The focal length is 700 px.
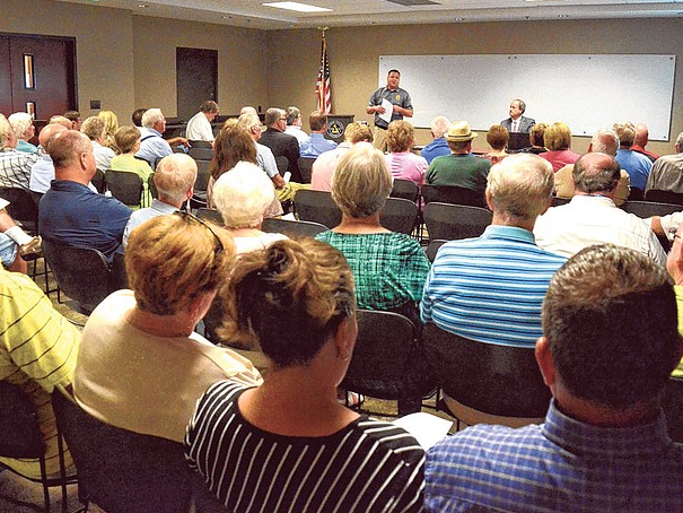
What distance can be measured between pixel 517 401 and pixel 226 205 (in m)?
1.48

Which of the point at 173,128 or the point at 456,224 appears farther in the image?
the point at 173,128

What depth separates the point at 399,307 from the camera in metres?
2.67

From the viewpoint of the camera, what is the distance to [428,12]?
11336 mm

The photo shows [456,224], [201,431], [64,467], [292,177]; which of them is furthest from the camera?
[292,177]

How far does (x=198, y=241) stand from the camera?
1.70 m

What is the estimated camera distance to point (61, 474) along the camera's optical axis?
6.92ft

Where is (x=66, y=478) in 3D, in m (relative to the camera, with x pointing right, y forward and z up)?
(-0.83, 2.11, -0.67)

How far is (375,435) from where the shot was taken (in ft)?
4.01

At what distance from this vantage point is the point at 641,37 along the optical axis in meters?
10.9

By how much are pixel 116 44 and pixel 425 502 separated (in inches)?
457

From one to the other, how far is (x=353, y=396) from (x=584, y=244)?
1.26 metres

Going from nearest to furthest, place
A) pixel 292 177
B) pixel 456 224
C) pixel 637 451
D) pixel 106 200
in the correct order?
pixel 637 451 → pixel 106 200 → pixel 456 224 → pixel 292 177

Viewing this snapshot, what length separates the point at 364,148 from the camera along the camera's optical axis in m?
3.01

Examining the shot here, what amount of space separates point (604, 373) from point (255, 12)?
38.8ft

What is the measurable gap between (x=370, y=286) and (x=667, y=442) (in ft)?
5.19

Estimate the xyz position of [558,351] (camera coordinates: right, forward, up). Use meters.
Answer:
(0.36, 1.15, -0.16)

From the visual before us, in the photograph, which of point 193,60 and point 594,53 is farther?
point 193,60

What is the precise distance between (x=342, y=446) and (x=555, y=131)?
5.40 meters

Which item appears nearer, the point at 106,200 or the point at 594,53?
the point at 106,200

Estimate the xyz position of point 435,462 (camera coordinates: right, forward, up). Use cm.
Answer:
(16, 121, -36)

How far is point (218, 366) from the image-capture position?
1.63m

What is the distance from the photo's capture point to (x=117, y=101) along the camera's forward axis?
11.7 meters
